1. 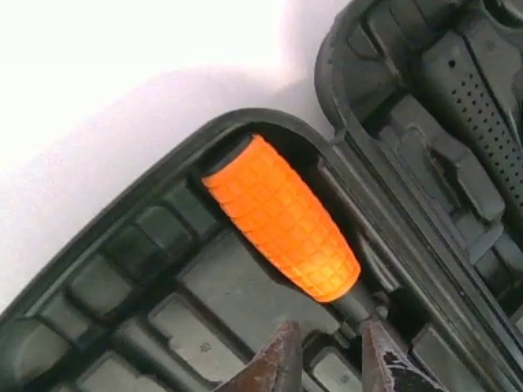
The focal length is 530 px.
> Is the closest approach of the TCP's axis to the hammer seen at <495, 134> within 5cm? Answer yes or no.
No.
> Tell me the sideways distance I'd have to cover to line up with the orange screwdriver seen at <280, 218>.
1.7cm to the left.
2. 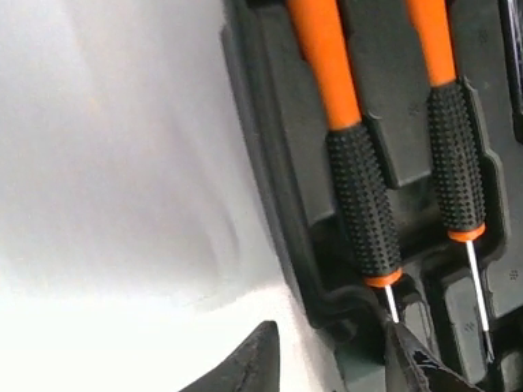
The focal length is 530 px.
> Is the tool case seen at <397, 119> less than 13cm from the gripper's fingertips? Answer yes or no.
Yes.
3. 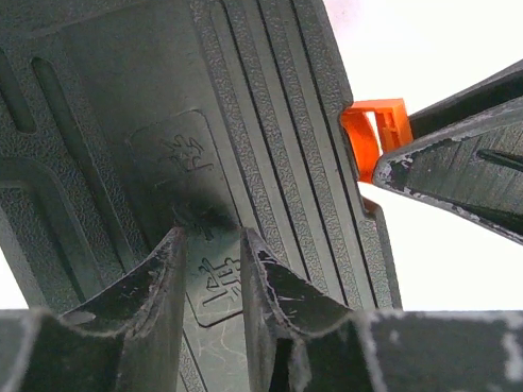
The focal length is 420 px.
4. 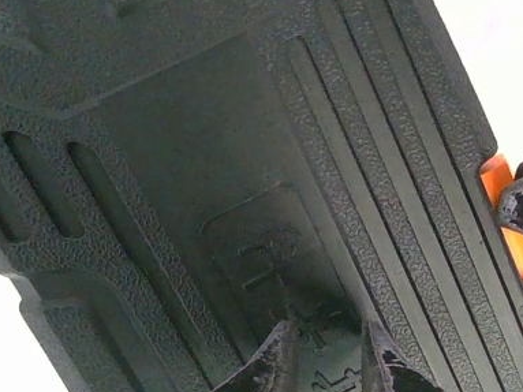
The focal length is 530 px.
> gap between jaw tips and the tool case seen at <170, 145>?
6.5cm.
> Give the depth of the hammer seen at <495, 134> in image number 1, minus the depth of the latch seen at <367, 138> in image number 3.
6.0cm.
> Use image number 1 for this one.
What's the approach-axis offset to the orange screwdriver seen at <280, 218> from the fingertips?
4.4cm.
